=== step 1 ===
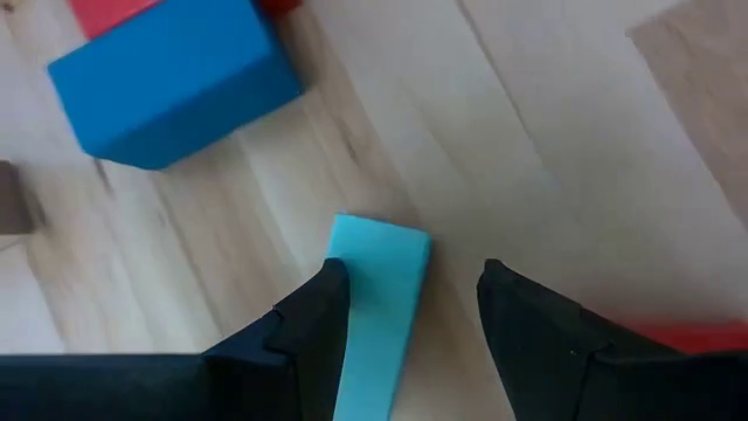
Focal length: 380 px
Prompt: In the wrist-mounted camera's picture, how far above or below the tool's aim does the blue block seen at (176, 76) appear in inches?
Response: 2.2 up

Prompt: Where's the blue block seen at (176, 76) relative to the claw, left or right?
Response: left

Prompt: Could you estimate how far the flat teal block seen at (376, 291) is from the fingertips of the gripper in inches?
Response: 0.4

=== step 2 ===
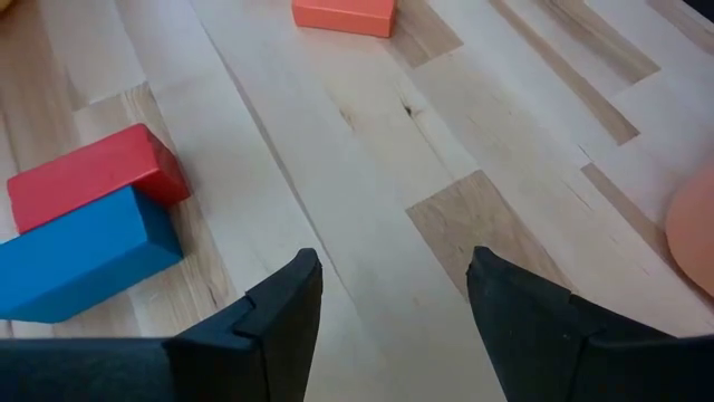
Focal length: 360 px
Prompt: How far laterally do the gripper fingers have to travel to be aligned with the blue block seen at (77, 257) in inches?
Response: 4.8 to the left

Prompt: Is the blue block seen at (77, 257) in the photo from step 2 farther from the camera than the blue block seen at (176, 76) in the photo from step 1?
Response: Yes

